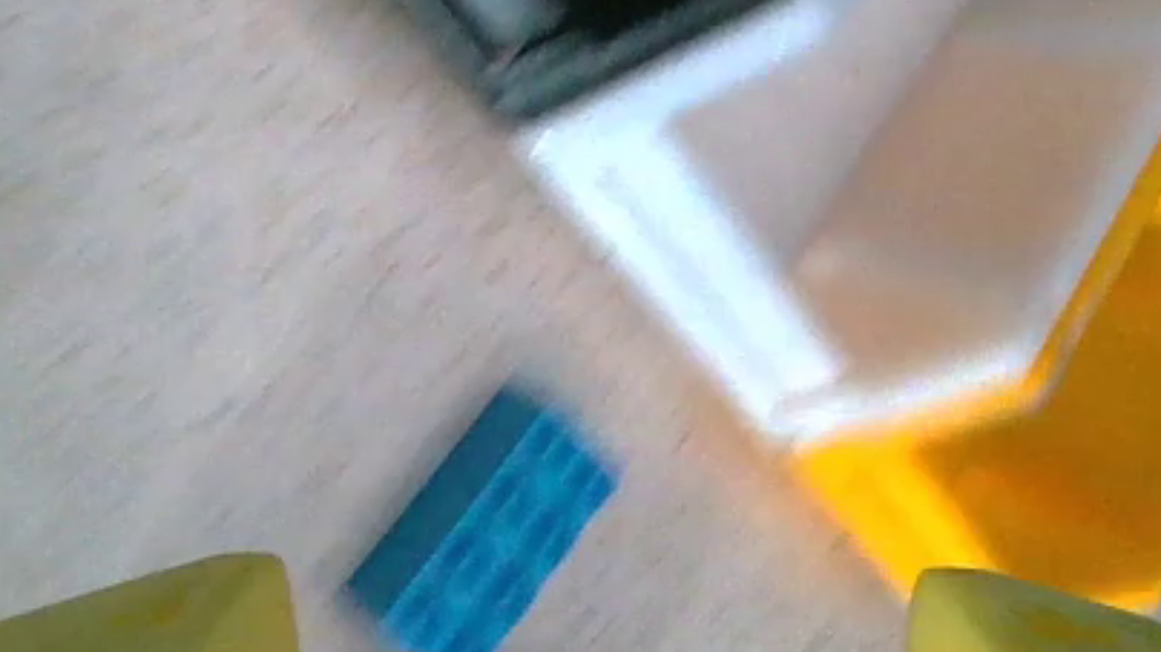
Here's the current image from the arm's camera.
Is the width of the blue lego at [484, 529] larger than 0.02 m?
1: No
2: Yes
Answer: 2: Yes
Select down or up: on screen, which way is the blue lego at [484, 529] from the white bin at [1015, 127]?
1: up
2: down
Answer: 2: down
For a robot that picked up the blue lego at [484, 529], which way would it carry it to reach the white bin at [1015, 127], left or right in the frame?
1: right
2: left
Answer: 1: right
